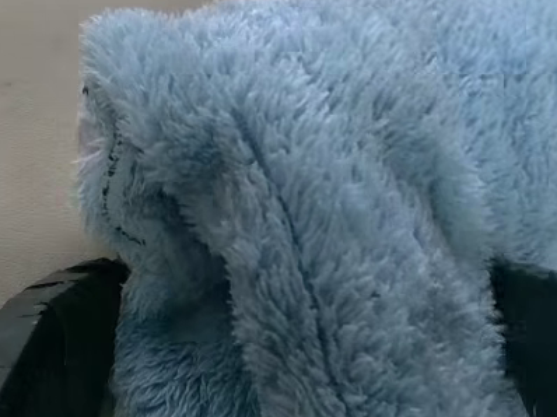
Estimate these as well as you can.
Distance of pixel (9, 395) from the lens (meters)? roughly 0.060 m
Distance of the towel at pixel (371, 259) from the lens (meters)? roughly 0.068 m
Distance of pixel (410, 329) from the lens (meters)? roughly 0.069 m
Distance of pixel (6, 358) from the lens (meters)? roughly 0.063 m
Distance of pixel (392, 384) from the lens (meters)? roughly 0.065 m
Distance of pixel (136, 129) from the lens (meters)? roughly 0.068 m
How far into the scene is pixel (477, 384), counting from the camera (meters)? roughly 0.077 m
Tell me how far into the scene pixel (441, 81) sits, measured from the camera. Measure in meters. roughly 0.091 m
